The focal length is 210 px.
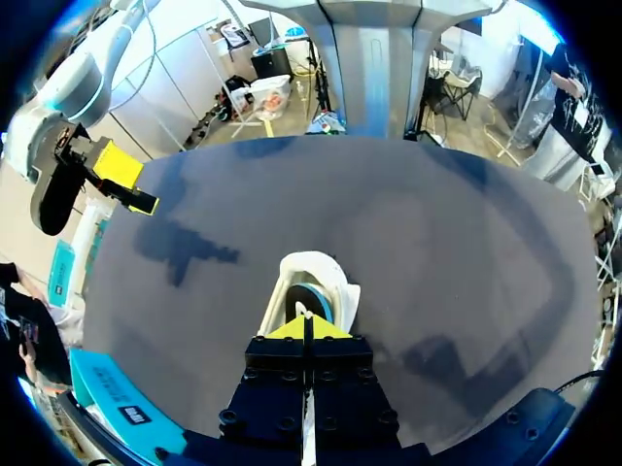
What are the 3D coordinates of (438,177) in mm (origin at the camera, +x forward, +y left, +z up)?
(300, -228, 107)

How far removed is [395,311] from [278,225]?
21.3cm

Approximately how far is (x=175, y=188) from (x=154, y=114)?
1.858 m

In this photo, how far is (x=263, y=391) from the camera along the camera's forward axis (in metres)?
0.057

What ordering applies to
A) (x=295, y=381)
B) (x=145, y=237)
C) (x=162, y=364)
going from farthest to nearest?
(x=145, y=237) → (x=162, y=364) → (x=295, y=381)

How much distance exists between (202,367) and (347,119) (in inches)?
33.84

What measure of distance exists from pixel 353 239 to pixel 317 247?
0.053 metres

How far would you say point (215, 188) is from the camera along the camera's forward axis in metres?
0.391

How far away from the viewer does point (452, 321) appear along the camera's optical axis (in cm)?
21.0

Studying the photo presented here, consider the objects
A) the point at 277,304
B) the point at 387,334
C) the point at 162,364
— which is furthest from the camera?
the point at 162,364

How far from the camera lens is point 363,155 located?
34.7cm

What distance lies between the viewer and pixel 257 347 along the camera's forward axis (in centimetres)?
7.6

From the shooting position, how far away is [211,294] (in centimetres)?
29.7

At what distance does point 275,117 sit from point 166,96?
1252 mm

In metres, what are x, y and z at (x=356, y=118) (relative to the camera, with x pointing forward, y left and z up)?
(0.643, -0.169, 0.432)

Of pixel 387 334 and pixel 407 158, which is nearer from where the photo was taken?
pixel 387 334

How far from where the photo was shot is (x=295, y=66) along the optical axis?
2077 millimetres

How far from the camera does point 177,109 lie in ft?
5.138

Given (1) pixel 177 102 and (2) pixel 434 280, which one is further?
(1) pixel 177 102

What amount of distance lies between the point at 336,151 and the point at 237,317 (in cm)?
33.4

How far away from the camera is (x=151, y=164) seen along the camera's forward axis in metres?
0.538

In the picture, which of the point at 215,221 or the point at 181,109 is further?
the point at 181,109

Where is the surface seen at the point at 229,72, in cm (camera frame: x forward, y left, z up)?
(186.1, 103.0, 214.2)
